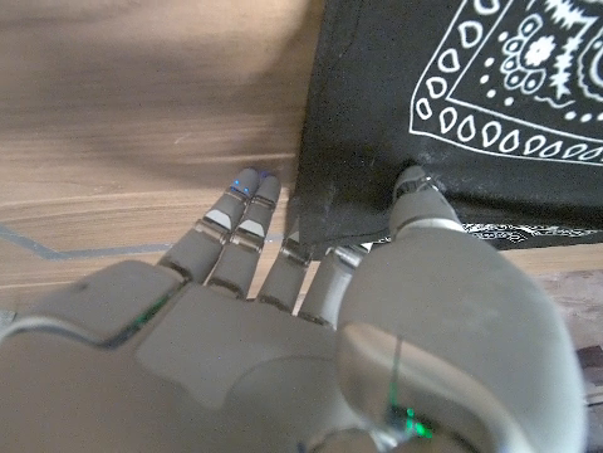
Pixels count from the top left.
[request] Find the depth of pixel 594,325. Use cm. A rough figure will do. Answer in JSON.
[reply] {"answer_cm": 50}
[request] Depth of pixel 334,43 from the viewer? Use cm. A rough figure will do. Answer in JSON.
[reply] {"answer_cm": 11}
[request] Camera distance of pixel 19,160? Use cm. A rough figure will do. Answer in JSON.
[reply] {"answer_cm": 15}
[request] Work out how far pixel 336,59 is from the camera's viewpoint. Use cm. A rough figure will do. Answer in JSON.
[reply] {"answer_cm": 11}
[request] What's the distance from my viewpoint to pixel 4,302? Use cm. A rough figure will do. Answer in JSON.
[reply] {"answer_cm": 37}
